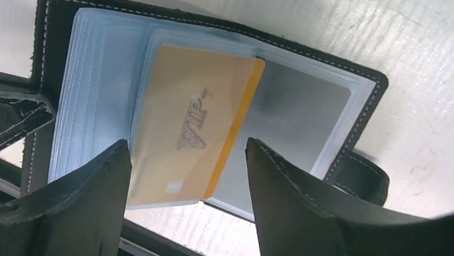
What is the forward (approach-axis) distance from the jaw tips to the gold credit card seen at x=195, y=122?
0.7 cm
